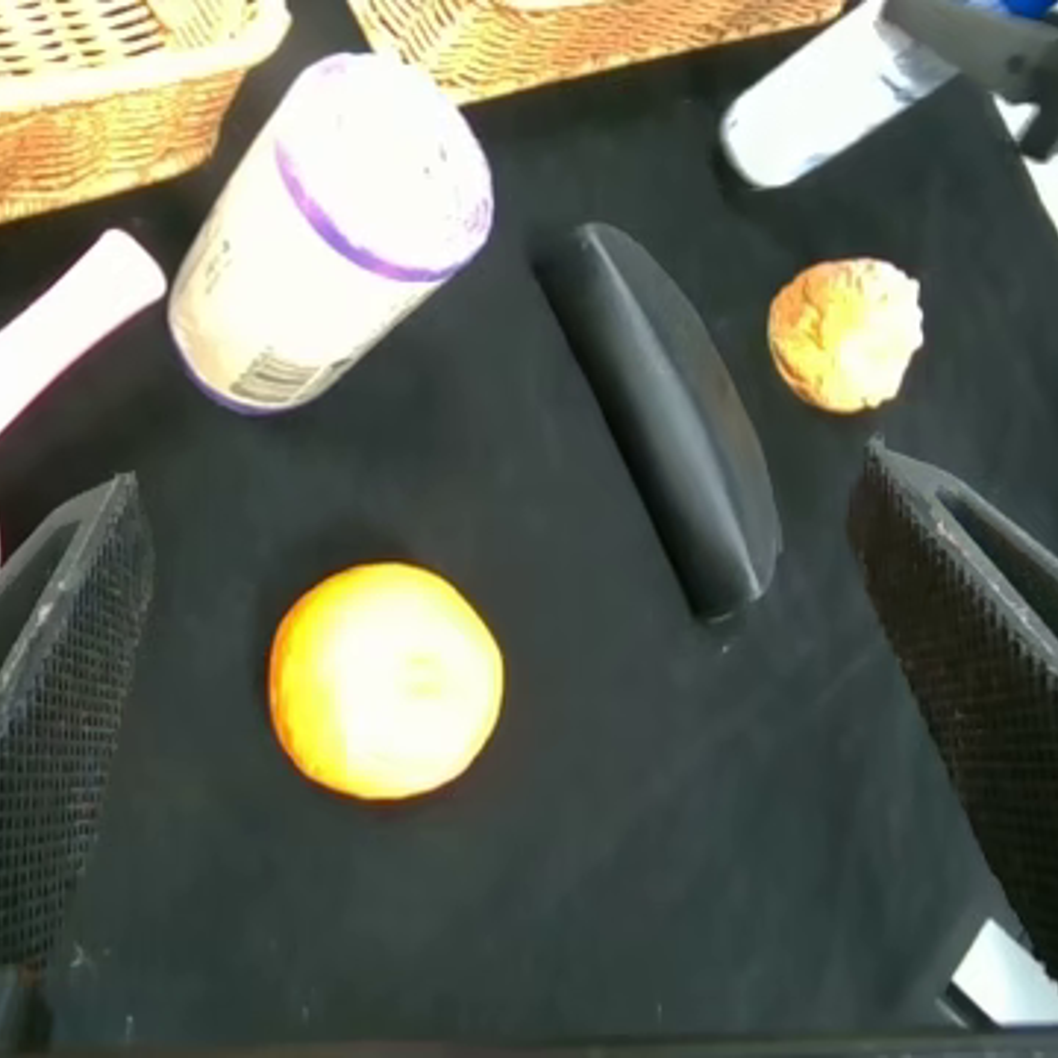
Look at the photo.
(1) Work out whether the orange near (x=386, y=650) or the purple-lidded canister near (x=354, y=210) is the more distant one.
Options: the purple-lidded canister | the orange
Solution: the orange
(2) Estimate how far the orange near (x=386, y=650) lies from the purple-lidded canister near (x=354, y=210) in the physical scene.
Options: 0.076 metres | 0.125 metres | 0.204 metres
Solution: 0.125 metres
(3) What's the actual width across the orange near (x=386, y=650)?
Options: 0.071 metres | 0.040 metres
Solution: 0.071 metres
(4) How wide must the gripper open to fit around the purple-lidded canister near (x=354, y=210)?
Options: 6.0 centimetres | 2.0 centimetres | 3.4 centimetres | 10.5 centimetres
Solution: 6.0 centimetres
